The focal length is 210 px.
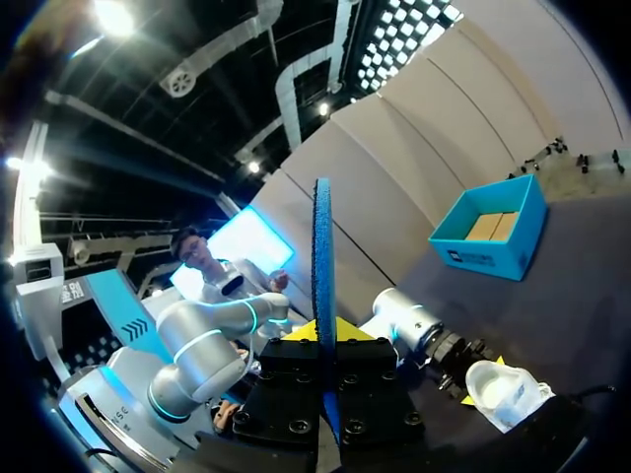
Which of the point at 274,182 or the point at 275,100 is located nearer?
the point at 274,182

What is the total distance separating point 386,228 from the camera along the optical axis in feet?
6.161

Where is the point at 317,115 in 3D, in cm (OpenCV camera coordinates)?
(-39.0, -413.0, 587.7)

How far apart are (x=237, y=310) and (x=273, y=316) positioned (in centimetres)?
19.7

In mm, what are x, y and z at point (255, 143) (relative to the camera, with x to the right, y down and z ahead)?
(-2271, -3039, 5579)

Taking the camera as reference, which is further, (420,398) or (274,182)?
(274,182)

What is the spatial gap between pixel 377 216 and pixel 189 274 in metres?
1.708

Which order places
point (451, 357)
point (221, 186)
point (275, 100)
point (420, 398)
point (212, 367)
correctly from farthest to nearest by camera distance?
point (221, 186) → point (275, 100) → point (420, 398) → point (451, 357) → point (212, 367)

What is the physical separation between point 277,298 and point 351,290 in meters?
1.442

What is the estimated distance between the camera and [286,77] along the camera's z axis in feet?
13.335

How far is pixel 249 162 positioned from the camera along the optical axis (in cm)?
601.7

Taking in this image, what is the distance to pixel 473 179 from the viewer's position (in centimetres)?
193.6

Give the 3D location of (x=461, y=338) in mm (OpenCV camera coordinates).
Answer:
(247, 180, 301)

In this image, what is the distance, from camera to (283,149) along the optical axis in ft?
20.720

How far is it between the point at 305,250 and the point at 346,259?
0.410 meters

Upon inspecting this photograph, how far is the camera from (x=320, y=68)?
4379 millimetres

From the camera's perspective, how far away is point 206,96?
3104mm

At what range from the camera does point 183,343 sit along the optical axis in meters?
0.261

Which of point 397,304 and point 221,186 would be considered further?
point 221,186

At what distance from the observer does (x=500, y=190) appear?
54.2 cm

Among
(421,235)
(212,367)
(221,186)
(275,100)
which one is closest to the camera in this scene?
(212,367)

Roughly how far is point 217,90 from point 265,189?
363.5 centimetres

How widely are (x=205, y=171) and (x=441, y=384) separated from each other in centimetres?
660.9
